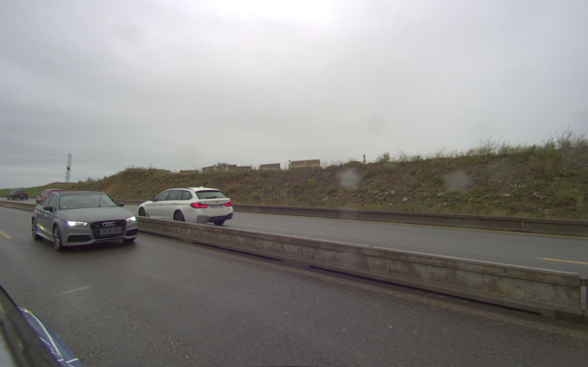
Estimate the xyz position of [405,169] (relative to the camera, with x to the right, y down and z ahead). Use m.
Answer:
(8.47, -0.90, 22.43)

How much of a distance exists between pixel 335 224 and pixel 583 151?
1548 centimetres

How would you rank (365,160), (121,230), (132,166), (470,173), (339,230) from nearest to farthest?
(121,230) → (339,230) → (470,173) → (365,160) → (132,166)

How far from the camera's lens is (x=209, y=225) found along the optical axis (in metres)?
9.50

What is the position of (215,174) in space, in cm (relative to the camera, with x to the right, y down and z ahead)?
(-831, -86, 3434)

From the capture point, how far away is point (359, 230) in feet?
34.0

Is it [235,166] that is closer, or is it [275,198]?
[275,198]

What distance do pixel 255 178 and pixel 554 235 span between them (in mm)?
24634

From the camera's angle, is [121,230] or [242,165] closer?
[121,230]

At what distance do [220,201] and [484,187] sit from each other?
15724mm

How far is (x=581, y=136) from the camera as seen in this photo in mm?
17346

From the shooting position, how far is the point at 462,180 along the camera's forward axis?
1894cm

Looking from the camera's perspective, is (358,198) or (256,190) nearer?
(358,198)

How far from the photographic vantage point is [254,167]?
32.1m

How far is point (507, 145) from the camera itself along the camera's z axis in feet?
63.3

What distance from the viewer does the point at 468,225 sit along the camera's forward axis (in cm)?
1056

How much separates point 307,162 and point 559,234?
23.3 metres

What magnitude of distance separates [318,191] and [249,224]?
51.5ft

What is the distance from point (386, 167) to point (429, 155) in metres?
3.16

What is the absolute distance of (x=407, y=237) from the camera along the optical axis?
8.86 meters

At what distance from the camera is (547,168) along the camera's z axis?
1659 cm

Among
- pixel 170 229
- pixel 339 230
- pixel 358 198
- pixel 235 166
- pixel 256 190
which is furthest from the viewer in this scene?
pixel 235 166

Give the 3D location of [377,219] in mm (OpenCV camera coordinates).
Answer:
(3669, 1522, 12796)
